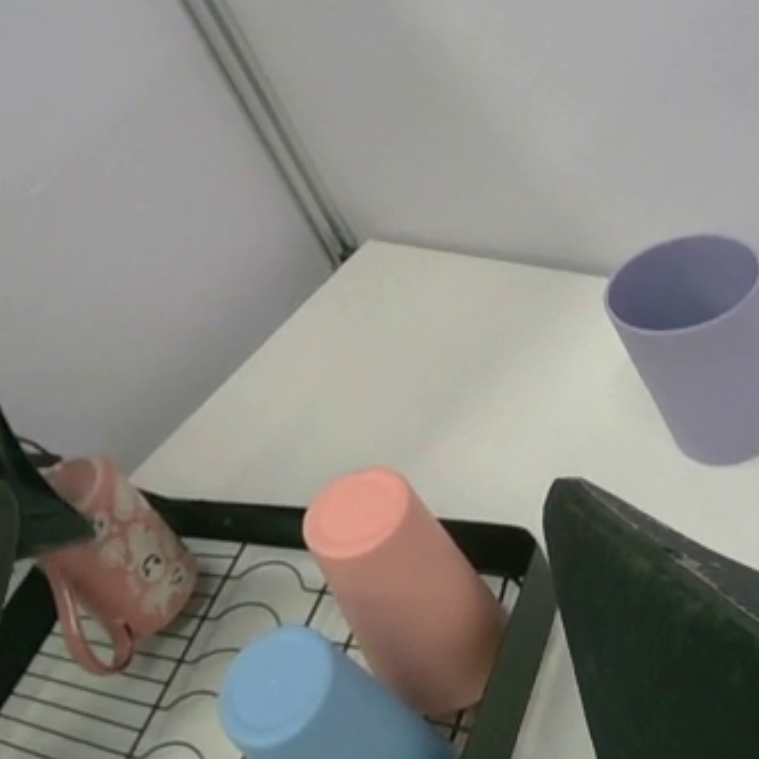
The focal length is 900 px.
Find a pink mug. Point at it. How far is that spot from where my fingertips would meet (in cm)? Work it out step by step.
Where the fingertips would meet: at (278, 496), depth: about 14.9 cm
Pink mug: at (131, 577), depth: about 61.4 cm
Ahead = object depth - fingertip depth = 61.4 - 14.9 = 46.5 cm
Right of the fingertips: about -11.3 cm
Down from the fingertips: about 12.0 cm
Total distance = sqrt(ahead^2 + right^2 + down^2) = sqrt(46.5^2 + (-11.3)^2 + 12.0^2) = 49.3 cm
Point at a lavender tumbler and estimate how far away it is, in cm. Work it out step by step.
Pixel: (689, 299)
Opposite edges: (681, 237), (700, 461)
Span in pixels = sqrt((700 - 681)^2 + (461 - 237)^2) = 225 px
True span: about 14.2 cm
Distance = focal length * true span / span in pixels = 900 * 14.2 / 225 = 56.8 cm
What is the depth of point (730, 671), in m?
0.09
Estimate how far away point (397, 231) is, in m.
0.93
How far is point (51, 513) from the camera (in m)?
0.54
